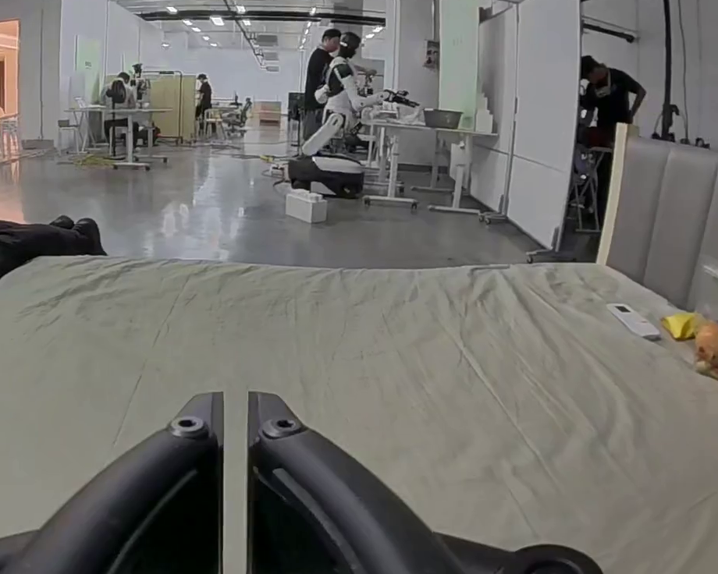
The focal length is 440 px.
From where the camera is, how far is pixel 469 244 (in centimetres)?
309.2

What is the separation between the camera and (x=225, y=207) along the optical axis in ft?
11.385

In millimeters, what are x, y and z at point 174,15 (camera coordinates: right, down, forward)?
(-2855, -4455, 5869)

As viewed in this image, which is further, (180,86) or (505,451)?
(180,86)

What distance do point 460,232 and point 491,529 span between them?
310.3cm

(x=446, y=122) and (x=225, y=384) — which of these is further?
(x=446, y=122)

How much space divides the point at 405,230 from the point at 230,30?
540.1 cm

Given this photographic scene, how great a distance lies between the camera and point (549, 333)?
79.8 centimetres

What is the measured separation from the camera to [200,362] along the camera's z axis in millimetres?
599

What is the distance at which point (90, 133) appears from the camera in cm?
552.3

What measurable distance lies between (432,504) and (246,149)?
21.517 ft

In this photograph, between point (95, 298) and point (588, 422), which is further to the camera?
point (95, 298)

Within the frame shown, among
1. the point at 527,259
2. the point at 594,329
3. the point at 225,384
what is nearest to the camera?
the point at 225,384

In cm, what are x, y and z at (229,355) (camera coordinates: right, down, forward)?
(-18.4, 10.3, 62.8)

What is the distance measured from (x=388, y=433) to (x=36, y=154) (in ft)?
22.176

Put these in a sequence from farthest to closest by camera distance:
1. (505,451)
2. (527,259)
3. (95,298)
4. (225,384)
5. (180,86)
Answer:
(180,86)
(527,259)
(95,298)
(225,384)
(505,451)

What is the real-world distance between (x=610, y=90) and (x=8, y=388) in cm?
460.8

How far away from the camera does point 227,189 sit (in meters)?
4.113

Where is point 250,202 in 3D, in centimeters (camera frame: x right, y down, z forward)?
(-92.3, -72.7, 370.6)

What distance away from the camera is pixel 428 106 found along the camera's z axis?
5.383 metres

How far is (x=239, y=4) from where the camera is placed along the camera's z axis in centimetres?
637.1

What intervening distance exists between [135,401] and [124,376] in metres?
0.057

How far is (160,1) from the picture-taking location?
5993mm
